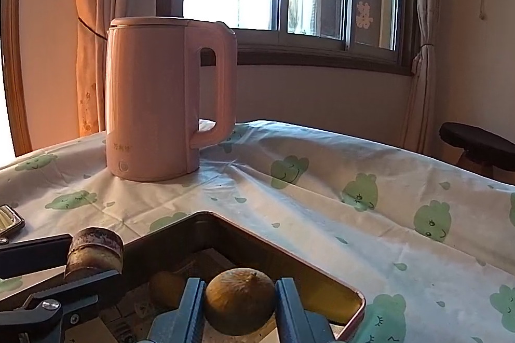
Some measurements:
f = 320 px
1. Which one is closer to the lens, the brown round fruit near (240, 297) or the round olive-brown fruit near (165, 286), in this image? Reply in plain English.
The brown round fruit is nearer the lens.
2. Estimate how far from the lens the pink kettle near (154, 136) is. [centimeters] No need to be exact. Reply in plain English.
It's roughly 39 cm from the lens.
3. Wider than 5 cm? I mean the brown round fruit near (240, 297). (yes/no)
No
